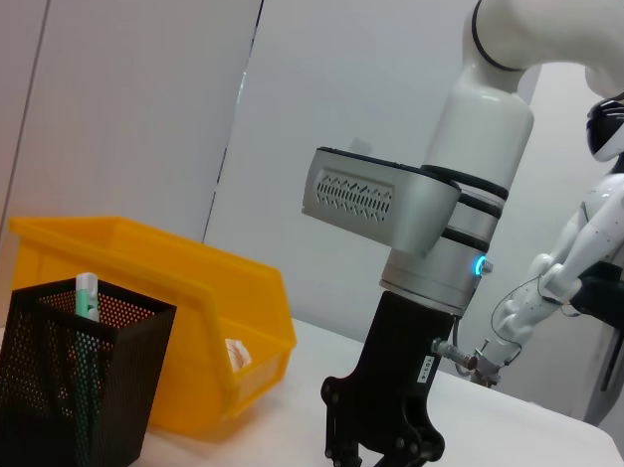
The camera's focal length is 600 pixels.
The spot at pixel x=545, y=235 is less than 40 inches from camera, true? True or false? False
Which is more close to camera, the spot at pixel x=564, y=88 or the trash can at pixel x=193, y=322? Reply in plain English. Of the two, the spot at pixel x=564, y=88 and the trash can at pixel x=193, y=322, the one nearest the camera is the trash can at pixel x=193, y=322.
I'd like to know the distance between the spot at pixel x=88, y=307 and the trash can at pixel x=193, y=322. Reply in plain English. Going straight from the spot at pixel x=88, y=307 to the trash can at pixel x=193, y=322 covers 3.0 inches.
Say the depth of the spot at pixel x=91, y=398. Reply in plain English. From the viewpoint of this photo, the spot at pixel x=91, y=398 is 13.5 inches away.
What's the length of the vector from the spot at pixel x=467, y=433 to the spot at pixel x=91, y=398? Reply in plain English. Between the spot at pixel x=467, y=433 and the spot at pixel x=91, y=398, the distance is 16.2 inches.
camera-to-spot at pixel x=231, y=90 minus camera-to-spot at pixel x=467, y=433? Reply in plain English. Measured from the camera, the spot at pixel x=231, y=90 sits behind the spot at pixel x=467, y=433 by 10.0 inches.
